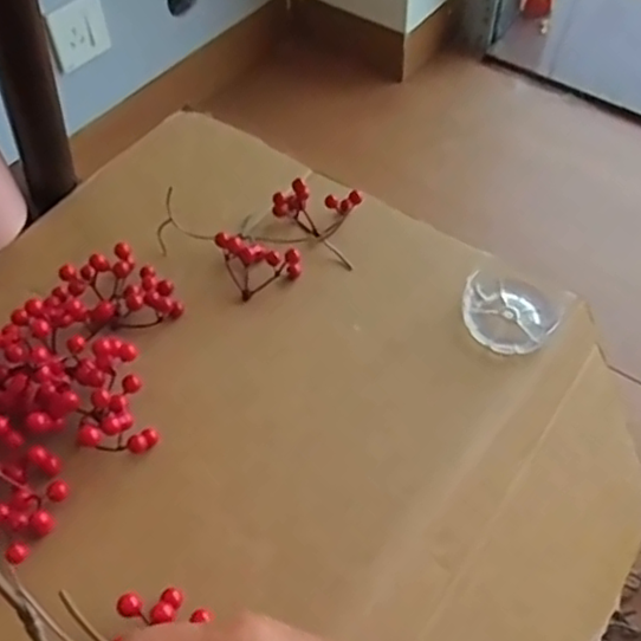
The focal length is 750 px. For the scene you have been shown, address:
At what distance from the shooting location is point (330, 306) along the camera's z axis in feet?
1.64

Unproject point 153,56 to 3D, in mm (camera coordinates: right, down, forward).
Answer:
(-255, -404, 1164)

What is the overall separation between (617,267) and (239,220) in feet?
2.19

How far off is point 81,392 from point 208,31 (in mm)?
905

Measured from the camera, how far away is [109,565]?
397 millimetres

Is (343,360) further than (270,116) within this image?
No

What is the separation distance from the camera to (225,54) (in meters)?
1.29

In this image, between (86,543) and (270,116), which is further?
(270,116)

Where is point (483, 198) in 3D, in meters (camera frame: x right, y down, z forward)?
(0.242, -0.182, 1.101)

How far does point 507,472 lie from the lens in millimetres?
463

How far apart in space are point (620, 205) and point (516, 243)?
155mm

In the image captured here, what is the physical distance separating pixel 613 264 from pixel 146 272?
29.02 inches

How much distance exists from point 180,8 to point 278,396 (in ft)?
2.93

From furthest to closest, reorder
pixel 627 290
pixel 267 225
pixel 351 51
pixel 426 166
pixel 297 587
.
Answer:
pixel 351 51 > pixel 426 166 > pixel 627 290 > pixel 267 225 > pixel 297 587

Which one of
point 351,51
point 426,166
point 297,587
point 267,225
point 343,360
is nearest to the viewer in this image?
point 297,587

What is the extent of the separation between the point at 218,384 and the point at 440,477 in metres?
0.14

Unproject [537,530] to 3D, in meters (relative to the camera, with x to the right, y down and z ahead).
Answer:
(0.141, 0.136, 0.477)

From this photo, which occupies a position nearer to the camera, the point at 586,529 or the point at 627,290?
the point at 586,529

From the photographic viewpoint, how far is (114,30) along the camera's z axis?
43.66 inches

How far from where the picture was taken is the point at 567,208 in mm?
1041

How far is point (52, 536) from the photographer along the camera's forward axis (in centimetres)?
40.3

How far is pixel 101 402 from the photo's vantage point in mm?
415

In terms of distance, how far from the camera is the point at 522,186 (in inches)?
42.60
